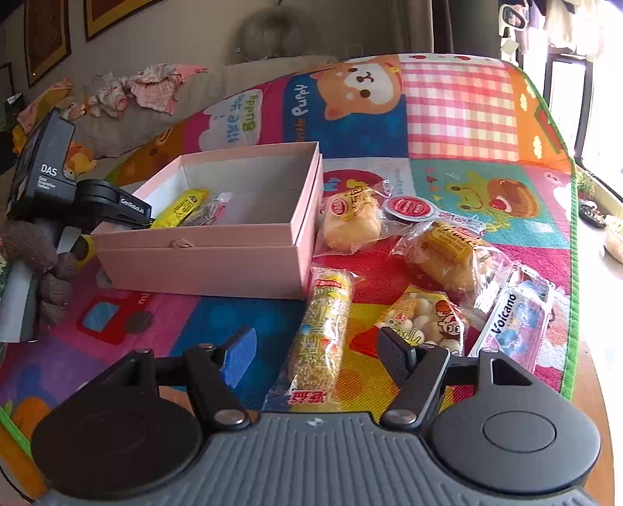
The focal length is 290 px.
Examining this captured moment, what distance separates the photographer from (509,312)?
0.566ft

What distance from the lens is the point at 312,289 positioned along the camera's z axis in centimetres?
20.8

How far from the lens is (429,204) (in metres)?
0.307

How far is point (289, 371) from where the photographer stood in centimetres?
16.4

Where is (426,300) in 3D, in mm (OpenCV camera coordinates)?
(76, 26, 191)

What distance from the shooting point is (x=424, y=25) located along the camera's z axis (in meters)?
0.547

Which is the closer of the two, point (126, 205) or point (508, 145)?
point (126, 205)

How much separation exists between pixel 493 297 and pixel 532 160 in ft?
1.171

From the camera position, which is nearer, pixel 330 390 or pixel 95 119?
pixel 330 390

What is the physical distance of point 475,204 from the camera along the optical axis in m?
0.330

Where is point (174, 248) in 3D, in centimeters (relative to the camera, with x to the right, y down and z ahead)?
(-10.6, -1.1, 20.1)

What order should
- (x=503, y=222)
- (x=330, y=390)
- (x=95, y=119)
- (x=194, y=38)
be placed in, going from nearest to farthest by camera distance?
(x=330, y=390)
(x=503, y=222)
(x=194, y=38)
(x=95, y=119)

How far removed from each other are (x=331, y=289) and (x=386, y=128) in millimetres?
320

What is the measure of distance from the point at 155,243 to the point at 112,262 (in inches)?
2.65

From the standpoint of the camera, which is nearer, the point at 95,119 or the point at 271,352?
the point at 271,352

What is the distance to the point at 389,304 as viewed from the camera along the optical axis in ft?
0.715

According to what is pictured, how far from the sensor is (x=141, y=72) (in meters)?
0.940

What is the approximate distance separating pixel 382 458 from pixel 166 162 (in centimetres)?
58.4

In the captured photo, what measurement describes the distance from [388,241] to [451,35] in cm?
72.5

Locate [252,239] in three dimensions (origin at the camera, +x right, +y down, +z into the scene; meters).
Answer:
(-0.042, -0.016, 0.191)

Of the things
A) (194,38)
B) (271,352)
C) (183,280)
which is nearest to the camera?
(271,352)

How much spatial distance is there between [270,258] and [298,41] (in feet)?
3.703

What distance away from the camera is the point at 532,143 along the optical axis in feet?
1.187
